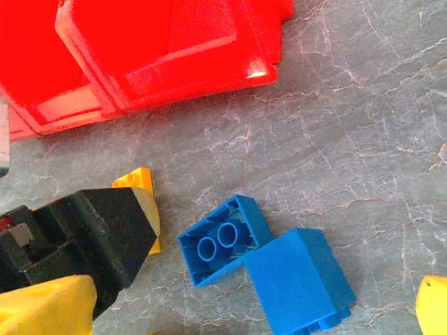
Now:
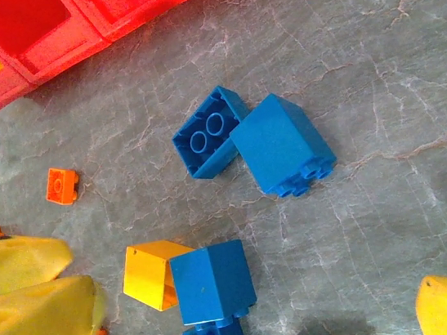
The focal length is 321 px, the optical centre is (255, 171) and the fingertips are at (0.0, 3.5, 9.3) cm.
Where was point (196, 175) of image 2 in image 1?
[200, 285]
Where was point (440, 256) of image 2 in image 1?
out of view
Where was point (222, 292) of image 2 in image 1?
out of view
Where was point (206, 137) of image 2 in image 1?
[216, 246]
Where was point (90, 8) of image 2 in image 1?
[110, 81]
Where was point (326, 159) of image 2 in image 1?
[345, 306]
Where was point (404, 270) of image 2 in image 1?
out of view
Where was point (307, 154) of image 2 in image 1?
[328, 308]
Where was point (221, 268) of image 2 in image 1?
out of view
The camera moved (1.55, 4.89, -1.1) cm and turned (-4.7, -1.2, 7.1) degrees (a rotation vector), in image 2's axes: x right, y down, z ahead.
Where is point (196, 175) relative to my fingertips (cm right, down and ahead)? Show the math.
Match in image 1: (200, 285)
Lens distortion: small
Without the rotation = (200, 285) rotated by (4.7, 1.2, -7.1) degrees = (221, 261)
Disparity in y = 261 - 175 = 86 px
Pixels from centre = 261 - 171 = 90 px
Depth = (focal length * move down - pixels from centre * move ahead) / disparity = (321 * 4.89 - 90 * (-1.1)) / 86 = (1569.69 - (-99)) / 86 = 1668.69 / 86 = 19.4 cm
Right of the camera = (x - centre x) * depth / focal length = (196 - 255) * 19.4 / 321 = -3.6 cm
Down from the camera = (y - centre y) * depth / focal length = (175 - 171) * 19.4 / 321 = 0.2 cm
Offset = (right, down, depth) - fingertips = (-3.6, 0.2, 19.4) - (0.0, 3.5, 9.3) = (-3.6, -3.3, 10.1) cm
Is that point where the fingertips would close? no
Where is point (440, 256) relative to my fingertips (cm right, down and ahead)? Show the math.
Match in image 1: out of view, so can't triangulate
Depth by eye: about 14.0 cm
Right of the camera = (x - centre x) * depth / focal length = (440 - 255) * 14.0 / 321 = 8.1 cm
Down from the camera = (y - centre y) * depth / focal length = (256 - 171) * 14.0 / 321 = 3.7 cm
Offset = (right, down, depth) - fingertips = (8.1, 3.7, 14.0) - (0.0, 3.5, 9.3) = (8.1, 0.2, 4.7) cm
Is that point where the fingertips would close? no
